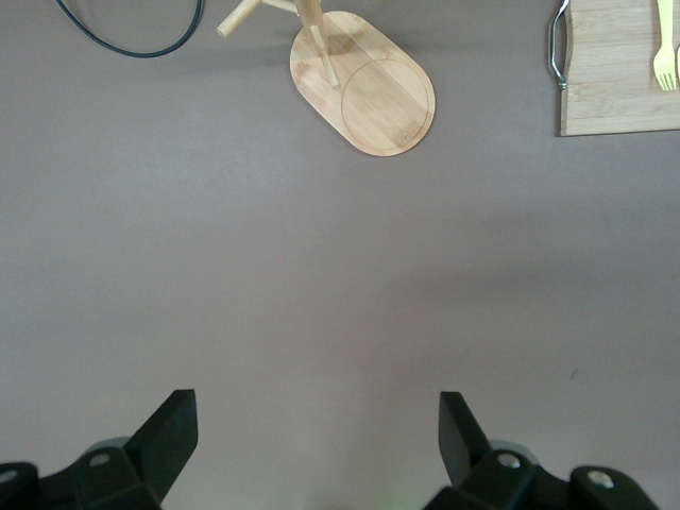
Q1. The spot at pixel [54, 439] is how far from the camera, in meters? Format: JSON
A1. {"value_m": 0.685}

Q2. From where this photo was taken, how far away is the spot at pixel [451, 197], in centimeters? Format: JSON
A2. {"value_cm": 59.5}

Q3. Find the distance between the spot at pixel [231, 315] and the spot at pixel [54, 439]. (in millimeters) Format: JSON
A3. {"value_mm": 382}

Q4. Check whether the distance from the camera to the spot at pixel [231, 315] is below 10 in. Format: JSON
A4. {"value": false}

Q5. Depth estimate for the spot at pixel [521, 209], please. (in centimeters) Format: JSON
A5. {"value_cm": 59.5}

